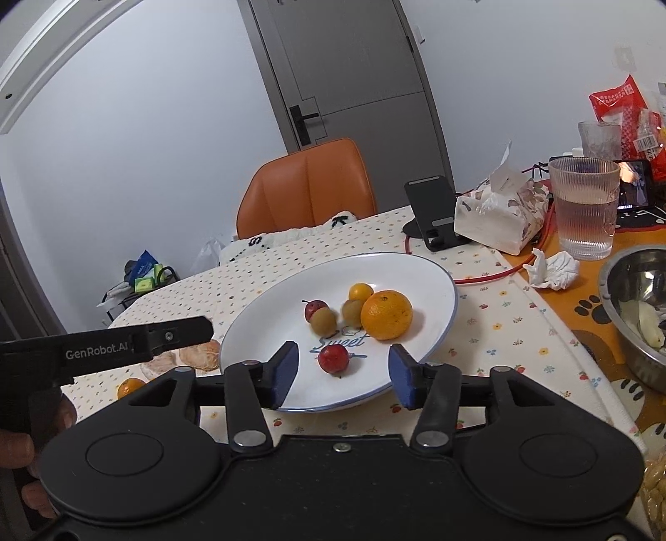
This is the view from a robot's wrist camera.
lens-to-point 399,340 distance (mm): 245
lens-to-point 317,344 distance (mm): 275
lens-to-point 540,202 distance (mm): 343
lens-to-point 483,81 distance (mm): 943
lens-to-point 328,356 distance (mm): 226
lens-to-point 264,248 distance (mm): 850
